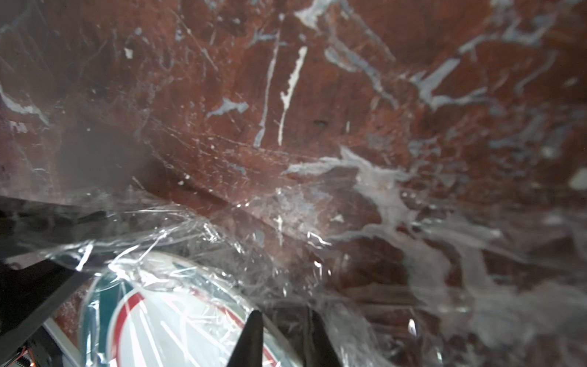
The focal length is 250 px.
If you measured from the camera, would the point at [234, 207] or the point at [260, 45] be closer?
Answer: It looks like the point at [260, 45] is nearer.
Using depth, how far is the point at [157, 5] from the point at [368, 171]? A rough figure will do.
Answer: Around 11 centimetres, point to point.
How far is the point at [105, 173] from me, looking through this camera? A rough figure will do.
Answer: I'd estimate 15 centimetres.
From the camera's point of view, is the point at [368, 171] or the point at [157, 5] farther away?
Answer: Farther: the point at [157, 5]
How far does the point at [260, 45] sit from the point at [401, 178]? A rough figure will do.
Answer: Roughly 6 centimetres.
